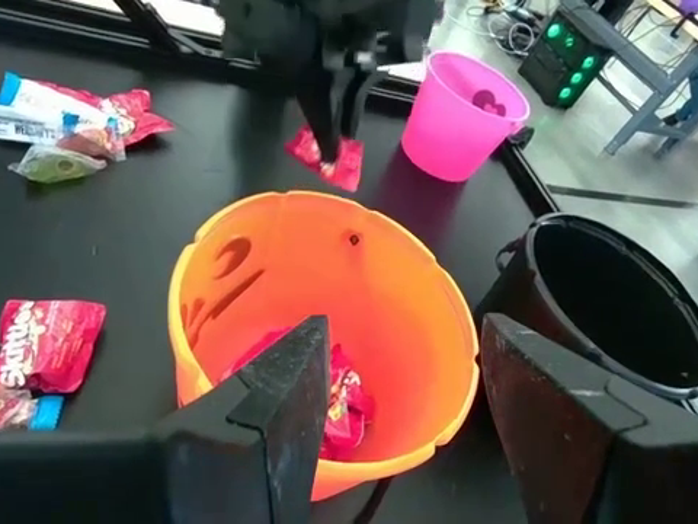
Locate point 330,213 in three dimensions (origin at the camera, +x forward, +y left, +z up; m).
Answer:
(0.326, 0.012, 0.033)

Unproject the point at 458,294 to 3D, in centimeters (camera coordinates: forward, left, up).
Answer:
(29.8, -6.9, -2.1)

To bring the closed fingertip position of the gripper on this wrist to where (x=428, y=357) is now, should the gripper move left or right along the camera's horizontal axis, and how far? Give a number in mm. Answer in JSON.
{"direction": "right", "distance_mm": 39}

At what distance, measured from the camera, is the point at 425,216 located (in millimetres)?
576

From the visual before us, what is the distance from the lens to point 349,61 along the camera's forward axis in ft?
1.147

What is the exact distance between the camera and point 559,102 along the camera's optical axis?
3301 millimetres

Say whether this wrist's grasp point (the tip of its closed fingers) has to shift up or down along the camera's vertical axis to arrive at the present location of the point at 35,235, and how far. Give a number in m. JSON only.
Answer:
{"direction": "up", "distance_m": 0.039}

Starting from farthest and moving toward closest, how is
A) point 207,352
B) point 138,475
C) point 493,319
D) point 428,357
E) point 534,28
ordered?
point 534,28, point 207,352, point 428,357, point 493,319, point 138,475

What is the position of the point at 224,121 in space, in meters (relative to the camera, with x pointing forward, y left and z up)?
(0.558, 0.145, 0.164)

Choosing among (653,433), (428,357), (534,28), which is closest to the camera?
(653,433)

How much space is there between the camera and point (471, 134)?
1.887 feet

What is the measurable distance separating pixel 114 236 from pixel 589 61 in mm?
3477

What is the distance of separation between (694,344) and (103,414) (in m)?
0.455

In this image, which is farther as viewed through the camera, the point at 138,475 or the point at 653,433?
the point at 653,433

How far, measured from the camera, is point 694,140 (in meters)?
3.956

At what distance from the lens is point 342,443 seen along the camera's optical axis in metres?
0.326

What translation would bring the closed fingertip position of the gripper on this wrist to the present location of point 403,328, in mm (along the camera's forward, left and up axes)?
(231, -25, -29)

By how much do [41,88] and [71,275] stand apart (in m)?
0.191

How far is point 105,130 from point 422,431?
1.299 feet

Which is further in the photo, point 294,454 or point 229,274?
point 229,274

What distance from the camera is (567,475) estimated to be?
0.073 meters

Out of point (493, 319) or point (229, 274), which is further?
point (229, 274)

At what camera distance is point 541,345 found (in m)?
0.085

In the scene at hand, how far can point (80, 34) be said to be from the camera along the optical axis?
0.543 meters

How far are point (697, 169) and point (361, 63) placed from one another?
422.9 centimetres

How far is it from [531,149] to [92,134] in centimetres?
274.2

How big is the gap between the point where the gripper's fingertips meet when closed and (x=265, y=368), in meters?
0.042
